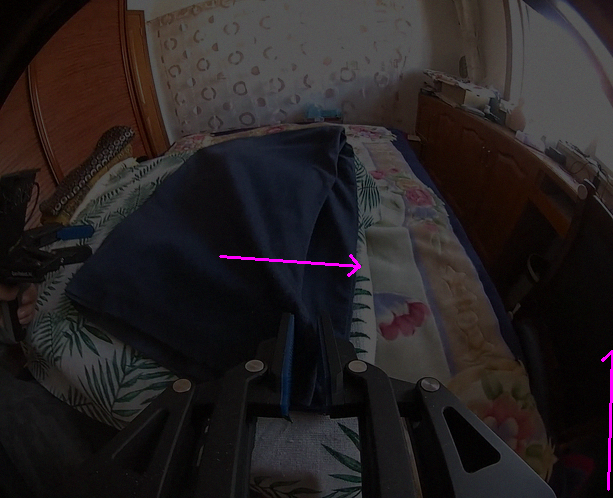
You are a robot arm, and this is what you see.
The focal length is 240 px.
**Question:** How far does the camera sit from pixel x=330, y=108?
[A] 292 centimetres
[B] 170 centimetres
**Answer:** B

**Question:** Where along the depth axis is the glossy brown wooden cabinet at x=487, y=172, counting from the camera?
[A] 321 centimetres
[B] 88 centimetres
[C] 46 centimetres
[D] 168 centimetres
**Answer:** B

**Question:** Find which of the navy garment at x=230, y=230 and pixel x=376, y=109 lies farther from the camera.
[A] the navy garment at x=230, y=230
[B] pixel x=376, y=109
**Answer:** B

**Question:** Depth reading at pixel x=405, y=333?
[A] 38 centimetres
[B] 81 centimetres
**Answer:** A

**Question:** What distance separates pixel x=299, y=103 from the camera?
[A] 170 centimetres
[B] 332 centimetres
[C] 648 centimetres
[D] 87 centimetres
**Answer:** A

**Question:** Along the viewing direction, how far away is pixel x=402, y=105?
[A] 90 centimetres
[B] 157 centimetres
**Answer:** B

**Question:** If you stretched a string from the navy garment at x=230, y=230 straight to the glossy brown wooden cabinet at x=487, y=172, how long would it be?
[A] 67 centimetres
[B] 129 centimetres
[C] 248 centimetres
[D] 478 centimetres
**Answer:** B

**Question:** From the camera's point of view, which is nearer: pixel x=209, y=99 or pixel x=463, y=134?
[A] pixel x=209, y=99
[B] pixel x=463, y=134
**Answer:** B

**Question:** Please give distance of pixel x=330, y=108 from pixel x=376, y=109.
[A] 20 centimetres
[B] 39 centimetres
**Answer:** B

